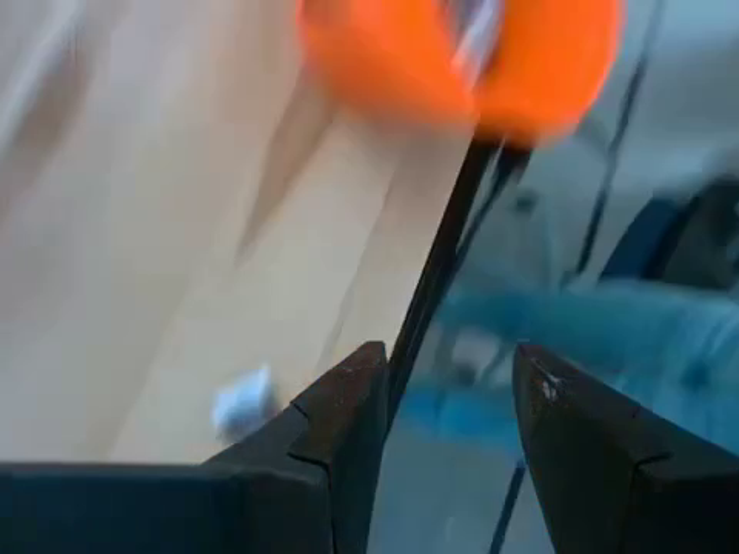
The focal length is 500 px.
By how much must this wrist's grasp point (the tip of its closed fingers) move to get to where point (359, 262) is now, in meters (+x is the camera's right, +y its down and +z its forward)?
(-0.025, -0.029, 0.206)

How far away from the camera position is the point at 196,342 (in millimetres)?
259

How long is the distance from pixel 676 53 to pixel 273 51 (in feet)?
9.655

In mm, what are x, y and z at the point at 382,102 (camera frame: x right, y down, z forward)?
(7, -91, 260)

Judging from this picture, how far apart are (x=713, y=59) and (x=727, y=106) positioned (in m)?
0.369

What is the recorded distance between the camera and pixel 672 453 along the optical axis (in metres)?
0.059

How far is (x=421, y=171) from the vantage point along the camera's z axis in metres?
0.337

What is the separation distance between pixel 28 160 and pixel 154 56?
2.80 inches

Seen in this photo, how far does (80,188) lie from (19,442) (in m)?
0.110

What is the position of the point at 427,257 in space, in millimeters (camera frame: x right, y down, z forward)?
(41, -13, 346)

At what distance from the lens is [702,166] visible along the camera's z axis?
2.814 metres

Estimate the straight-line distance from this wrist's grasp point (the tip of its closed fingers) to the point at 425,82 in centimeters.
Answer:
14.3

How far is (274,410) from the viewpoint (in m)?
0.288

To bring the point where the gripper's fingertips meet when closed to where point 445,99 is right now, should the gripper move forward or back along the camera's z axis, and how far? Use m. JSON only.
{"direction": "forward", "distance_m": 0.105}

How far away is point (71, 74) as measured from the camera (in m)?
0.219

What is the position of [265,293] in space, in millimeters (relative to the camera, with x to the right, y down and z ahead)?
(-56, 9, 279)

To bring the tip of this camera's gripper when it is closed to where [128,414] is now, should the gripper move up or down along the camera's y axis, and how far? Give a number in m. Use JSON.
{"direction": "down", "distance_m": 0.045}

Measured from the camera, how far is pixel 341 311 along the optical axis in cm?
30.9

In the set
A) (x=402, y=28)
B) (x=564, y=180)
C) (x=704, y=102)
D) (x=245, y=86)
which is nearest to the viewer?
(x=402, y=28)

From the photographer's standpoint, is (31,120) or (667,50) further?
(667,50)

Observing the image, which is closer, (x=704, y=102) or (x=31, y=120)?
(x=31, y=120)

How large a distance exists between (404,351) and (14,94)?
0.245 meters

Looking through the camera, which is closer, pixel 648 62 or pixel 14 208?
pixel 14 208

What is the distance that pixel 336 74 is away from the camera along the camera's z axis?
269 millimetres

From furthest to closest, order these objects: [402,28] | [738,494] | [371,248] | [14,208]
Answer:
[371,248] → [14,208] → [402,28] → [738,494]

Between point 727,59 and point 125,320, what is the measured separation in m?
3.769

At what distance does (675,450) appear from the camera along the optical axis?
2.34 inches
